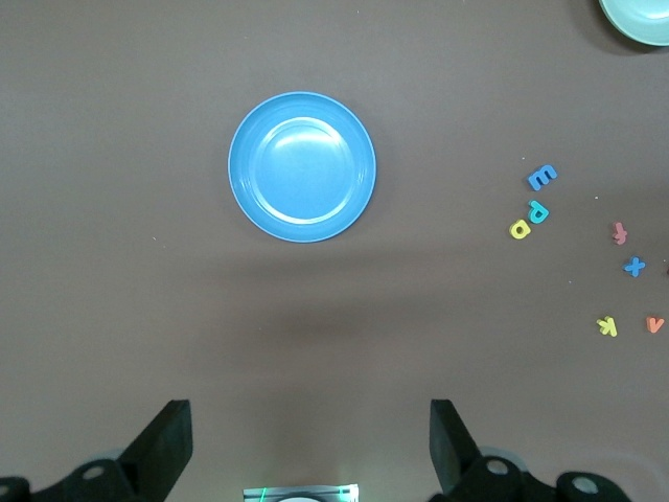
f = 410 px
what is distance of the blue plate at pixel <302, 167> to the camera 554 mm.
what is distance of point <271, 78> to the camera 535 mm.
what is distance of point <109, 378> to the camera 625 mm.
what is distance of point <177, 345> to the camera 616 mm.
